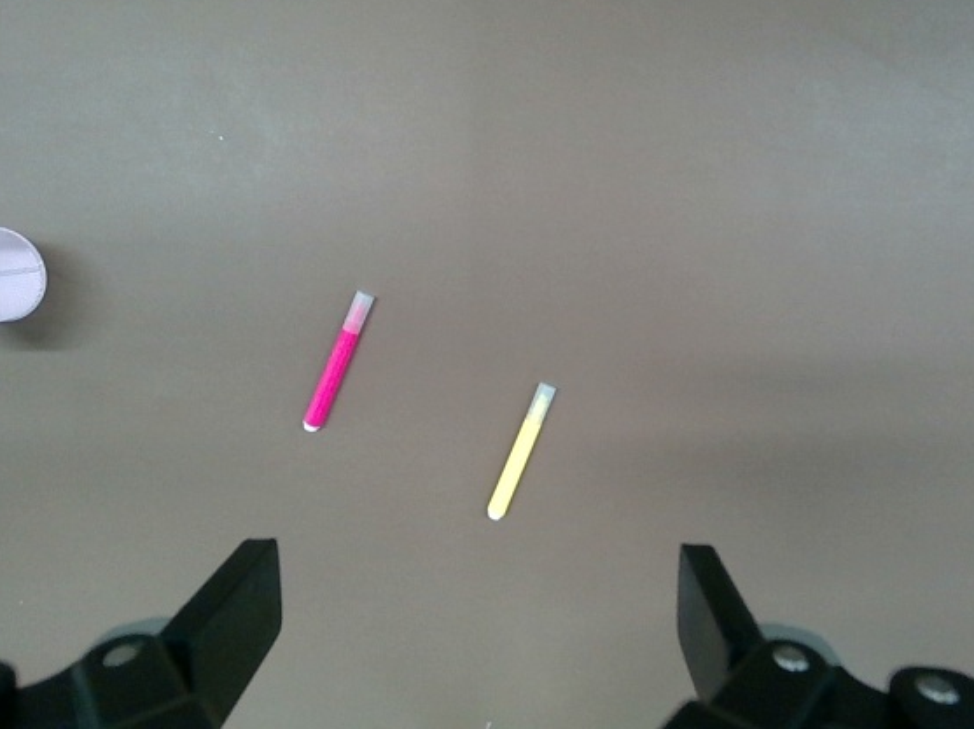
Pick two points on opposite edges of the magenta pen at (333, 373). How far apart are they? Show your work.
Real span ≈ 13.2 cm
Edges: (310, 430), (367, 295)
Span in pixels = √((367 - 310)² + (430 - 295)²) = 147 px
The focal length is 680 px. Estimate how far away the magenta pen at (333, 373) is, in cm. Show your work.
Depth = focal length · real span / span in pixels = 680 · 13.2 / 147 = 61.1 cm
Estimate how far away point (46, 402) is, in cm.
59.9
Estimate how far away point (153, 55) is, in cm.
56.0
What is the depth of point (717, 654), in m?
0.117
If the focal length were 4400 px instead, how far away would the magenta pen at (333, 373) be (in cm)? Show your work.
Depth = focal length · real span / span in pixels = 4400 · 13.2 / 147 = 395.1 cm
